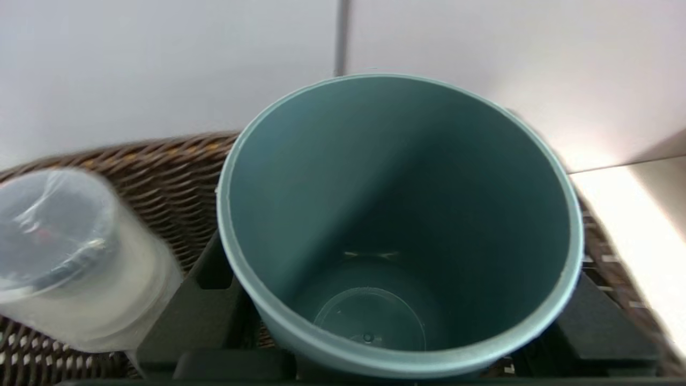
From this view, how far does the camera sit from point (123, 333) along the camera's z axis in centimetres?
11.5

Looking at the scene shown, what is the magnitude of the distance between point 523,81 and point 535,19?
1.69 inches

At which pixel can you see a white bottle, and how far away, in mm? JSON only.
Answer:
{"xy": [69, 263], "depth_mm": 89}

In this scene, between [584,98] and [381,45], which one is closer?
[381,45]

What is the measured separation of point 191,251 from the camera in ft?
0.78

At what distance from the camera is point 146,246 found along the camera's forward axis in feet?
0.39

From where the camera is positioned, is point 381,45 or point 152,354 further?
point 381,45

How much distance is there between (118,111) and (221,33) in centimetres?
6.8

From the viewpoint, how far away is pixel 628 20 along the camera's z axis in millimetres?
185

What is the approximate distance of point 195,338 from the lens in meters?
0.08

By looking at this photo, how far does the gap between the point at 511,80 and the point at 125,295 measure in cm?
21.9

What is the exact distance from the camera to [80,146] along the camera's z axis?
0.592ft

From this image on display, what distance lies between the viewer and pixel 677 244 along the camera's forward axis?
29.2 cm

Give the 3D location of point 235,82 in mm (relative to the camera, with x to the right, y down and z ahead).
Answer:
(-52, -54, 166)

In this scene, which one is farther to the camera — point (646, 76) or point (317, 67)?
point (646, 76)

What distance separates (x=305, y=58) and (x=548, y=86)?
0.512 ft

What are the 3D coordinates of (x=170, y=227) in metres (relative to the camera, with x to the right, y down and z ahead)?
(-0.107, 0.020, 0.215)

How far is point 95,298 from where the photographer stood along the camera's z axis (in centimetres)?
10.0
